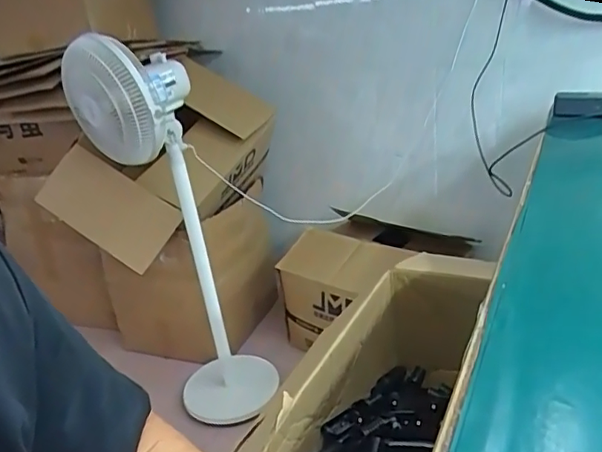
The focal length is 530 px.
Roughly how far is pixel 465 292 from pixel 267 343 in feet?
3.679

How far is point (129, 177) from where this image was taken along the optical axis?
149.9 centimetres

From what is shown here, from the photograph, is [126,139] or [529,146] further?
[529,146]

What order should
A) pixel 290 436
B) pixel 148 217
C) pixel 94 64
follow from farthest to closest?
1. pixel 148 217
2. pixel 94 64
3. pixel 290 436

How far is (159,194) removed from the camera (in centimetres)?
145.1

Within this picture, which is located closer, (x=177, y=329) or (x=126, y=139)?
(x=126, y=139)

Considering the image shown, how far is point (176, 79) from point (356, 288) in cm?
86.7

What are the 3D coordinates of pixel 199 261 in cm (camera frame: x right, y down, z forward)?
(-28.4, 9.9, 149.1)

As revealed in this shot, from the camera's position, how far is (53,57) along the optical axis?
145.0 centimetres

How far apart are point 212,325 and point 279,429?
98.6 cm

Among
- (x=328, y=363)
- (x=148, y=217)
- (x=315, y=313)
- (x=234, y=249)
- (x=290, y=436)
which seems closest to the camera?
(x=290, y=436)

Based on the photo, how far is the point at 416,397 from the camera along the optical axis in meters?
0.951

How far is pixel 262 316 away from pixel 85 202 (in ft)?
2.490

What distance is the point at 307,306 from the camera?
169.9 centimetres

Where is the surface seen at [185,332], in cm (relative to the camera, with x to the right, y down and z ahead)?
(-37.6, 34.6, 173.4)

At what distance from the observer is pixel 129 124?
1.138 meters

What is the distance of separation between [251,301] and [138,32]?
1007 mm

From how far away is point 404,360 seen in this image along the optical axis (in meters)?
1.071

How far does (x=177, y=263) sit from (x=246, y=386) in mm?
430

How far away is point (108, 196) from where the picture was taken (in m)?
1.560

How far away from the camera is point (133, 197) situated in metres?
1.516

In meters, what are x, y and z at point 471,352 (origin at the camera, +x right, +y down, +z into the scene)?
(0.169, 0.125, 0.529)

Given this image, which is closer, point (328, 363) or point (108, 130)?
point (328, 363)
